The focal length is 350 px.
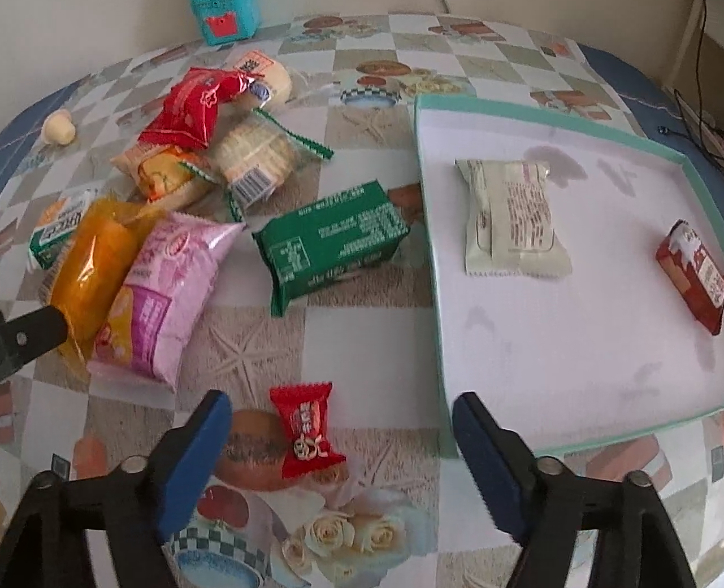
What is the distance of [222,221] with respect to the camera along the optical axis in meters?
0.206

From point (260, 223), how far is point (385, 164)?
3.67 inches

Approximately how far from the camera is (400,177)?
0.220 meters

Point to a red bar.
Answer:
[697,275]

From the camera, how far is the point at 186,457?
7.1cm

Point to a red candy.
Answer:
(307, 427)

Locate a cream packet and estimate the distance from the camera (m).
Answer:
(514, 218), 0.178 m

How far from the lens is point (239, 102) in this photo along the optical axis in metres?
0.225

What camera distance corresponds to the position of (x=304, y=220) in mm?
173

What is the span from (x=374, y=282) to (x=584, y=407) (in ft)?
0.441

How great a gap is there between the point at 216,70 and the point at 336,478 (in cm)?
28.4

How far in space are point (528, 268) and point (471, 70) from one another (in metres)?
0.244

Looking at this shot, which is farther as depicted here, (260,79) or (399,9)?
(399,9)

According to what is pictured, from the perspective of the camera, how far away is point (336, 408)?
0.156 metres

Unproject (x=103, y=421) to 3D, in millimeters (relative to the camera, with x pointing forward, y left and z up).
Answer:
(148, 146, -73)

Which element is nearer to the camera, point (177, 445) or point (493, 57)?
point (177, 445)

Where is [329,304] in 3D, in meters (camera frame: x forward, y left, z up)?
(0.180, 0.017, -0.006)

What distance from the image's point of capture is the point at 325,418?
143 millimetres

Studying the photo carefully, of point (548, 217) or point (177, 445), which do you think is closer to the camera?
point (177, 445)

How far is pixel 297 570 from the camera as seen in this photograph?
0.119 metres
